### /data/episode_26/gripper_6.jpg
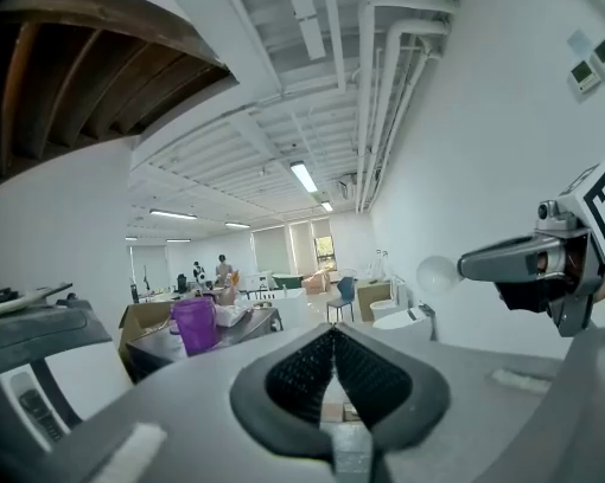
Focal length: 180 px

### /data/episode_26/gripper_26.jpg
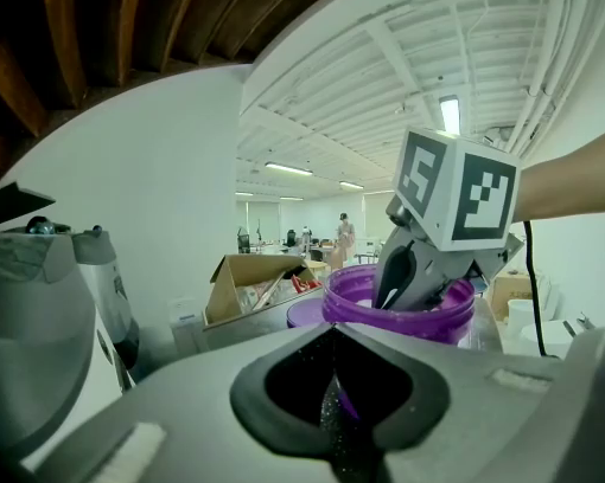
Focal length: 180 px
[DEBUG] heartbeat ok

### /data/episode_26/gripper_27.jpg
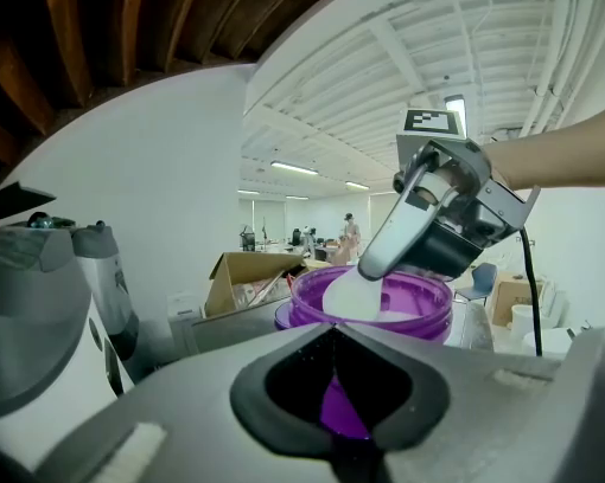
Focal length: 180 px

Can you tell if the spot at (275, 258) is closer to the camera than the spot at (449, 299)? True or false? false
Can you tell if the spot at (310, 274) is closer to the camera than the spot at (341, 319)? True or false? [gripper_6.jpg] false
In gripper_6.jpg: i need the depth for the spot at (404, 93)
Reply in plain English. 1.00 m from the camera.
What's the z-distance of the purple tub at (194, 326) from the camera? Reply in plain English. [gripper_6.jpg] Its depth is about 0.57 m.
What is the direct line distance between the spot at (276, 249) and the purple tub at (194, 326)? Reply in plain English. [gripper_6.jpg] I'd say 4.64 m.
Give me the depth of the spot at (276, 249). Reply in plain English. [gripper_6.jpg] Maybe 5.20 m.
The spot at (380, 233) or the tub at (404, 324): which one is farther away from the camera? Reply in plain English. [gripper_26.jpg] The spot at (380, 233).
